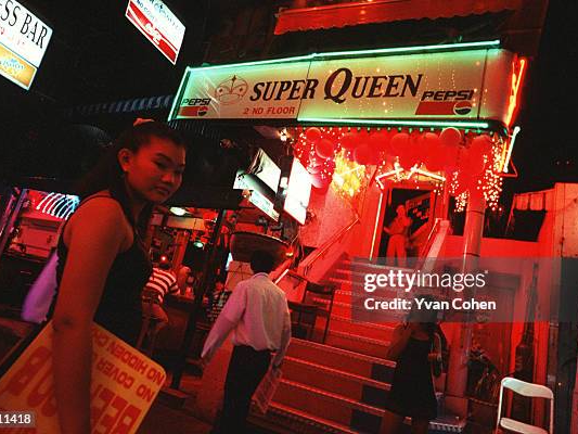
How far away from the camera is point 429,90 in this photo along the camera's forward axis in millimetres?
4888

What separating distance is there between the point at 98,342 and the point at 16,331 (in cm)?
900

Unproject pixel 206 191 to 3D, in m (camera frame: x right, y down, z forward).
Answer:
(-1.49, -0.46, 6.72)

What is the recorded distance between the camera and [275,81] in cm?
604

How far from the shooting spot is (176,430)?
16.0 ft

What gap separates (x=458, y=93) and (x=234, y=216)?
4.98 meters

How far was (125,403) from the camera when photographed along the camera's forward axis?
1.15m

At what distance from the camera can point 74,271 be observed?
1063 mm

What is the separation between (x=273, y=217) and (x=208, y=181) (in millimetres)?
1707

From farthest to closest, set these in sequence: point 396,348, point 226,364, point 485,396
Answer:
1. point 485,396
2. point 226,364
3. point 396,348

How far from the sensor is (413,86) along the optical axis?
4.98 metres

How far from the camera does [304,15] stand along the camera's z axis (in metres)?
7.55

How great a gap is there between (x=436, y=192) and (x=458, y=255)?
8.11 ft

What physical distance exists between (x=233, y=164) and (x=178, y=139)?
20.2 ft

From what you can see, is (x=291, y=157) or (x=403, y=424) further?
(x=291, y=157)

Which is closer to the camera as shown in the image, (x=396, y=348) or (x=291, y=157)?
(x=396, y=348)

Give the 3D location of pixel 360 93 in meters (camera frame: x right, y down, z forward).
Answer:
(1.03, -1.77, 5.31)

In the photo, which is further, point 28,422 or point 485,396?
point 485,396

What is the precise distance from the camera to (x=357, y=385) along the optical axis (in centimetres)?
579

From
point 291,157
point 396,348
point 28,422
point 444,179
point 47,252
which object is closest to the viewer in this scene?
point 28,422

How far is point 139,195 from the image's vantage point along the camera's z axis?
1.42m

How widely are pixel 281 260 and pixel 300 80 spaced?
3.86m

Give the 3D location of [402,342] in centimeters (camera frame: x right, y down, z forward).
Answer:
(150, 165, 488)
